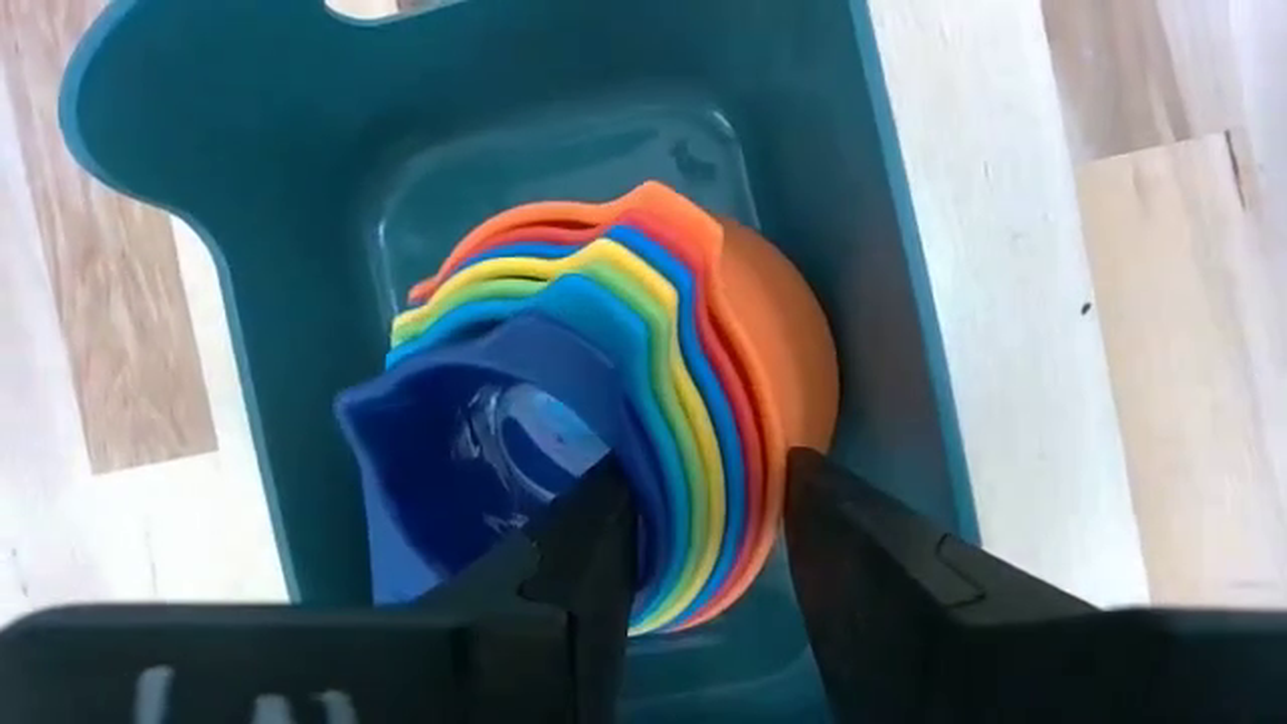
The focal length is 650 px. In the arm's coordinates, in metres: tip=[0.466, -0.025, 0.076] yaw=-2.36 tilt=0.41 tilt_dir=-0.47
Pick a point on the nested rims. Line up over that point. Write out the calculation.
Nested rims: at (692, 473)
Going straight down, the gripper lands at: (715, 479)
Gap right in the picture ≈ -0.003 m
Gap up in the picture ≈ 0.003 m
Picture right, in the arm's axes = (cos(yaw), sin(yaw)) = (cos(-2.36), sin(-2.36)) = (-0.710, -0.704)
Picture up, in the arm's axes = (-sin(yaw), cos(yaw)) = (0.704, -0.710)
Move = gap right * picture right + gap up * picture up = -0.003 * (-0.710, -0.704) + 0.003 * (0.704, -0.710) = (0.004, 0.000) m
Target = tip + move = (0.466, -0.025) + (0.004, 0.000) = (0.470, -0.025) m
Distance to move = sqrt(0.004^2 + 0.000^2) = 0.004 m
Already lined up (within 0.02 m)? 0.004 < 0.02, so yes
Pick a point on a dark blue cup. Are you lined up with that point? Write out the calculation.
Dark blue cup: at (473, 473)
Going straight down, the gripper lands at: (715, 479)
Gap right in the picture ≈ -0.042 m
Gap up in the picture ≈ 0.000 m
Picture right, in the arm's axes = (cos(yaw), sin(yaw)) = (cos(-2.36), sin(-2.36)) = (-0.710, -0.704)
Picture up, in the arm's axes = (-sin(yaw), cos(yaw)) = (0.704, -0.710)
Move = gap right * picture right + gap up * picture up = -0.042 * (-0.710, -0.704) + 0.000 * (0.704, -0.710) = (0.030, 0.030) m
Target = tip + move = (0.466, -0.025) + (0.030, 0.030) = (0.496, 0.005) m
Distance to move = sqrt(0.030^2 + 0.030^2) = 0.042 m
Lined up (within 0.02 m)? 0.042 >= 0.02, so no
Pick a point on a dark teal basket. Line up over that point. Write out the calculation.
Dark teal basket: at (222, 182)
Going straight down, the gripper lands at: (715, 479)
Gap right in the picture ≈ -0.107 m
Gap up in the picture ≈ 0.060 m
Picture right, in the arm's axes = (cos(yaw), sin(yaw)) = (cos(-2.36), sin(-2.36)) = (-0.710, -0.704)
Picture up, in the arm's axes = (-sin(yaw), cos(yaw)) = (0.704, -0.710)
Move = gap right * picture right + gap up * picture up = -0.107 * (-0.710, -0.704) + 0.060 * (0.704, -0.710) = (0.118, 0.033) m
Target = tip + move = (0.466, -0.025) + (0.118, 0.033) = (0.584, 0.008) m
Distance to move = sqrt(0.118^2 + 0.033^2) = 0.123 m
Already lined up (within 0.02 m)? 0.123 >= 0.02, so no
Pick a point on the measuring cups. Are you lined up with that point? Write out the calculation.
Measuring cups: at (664, 302)
Going straight down, the gripper lands at: (715, 479)
Gap right in the picture ≈ -0.006 m
Gap up in the picture ≈ 0.028 m
Picture right, in the arm's axes = (cos(yaw), sin(yaw)) = (cos(-2.36), sin(-2.36)) = (-0.710, -0.704)
Picture up, in the arm's axes = (-sin(yaw), cos(yaw)) = (0.704, -0.710)
Move = gap right * picture right + gap up * picture up = -0.006 * (-0.710, -0.704) + 0.028 * (0.704, -0.710) = (0.024, -0.016) m
Target = tip + move = (0.466, -0.025) + (0.024, -0.016) = (0.490, -0.041) m
Distance to move = sqrt(0.024^2 + (-0.016)^2) = 0.029 m
Lined up (within 0.02 m)? 0.029 >= 0.02, so no
